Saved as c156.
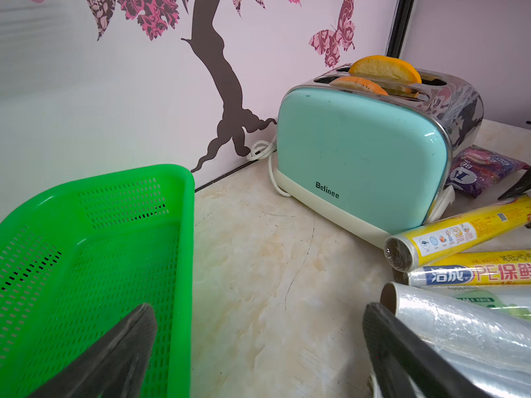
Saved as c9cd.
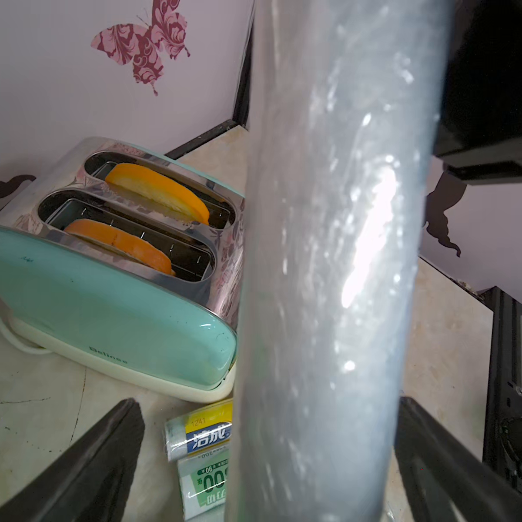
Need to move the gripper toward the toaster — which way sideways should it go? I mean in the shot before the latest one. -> right
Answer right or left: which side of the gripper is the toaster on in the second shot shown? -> left
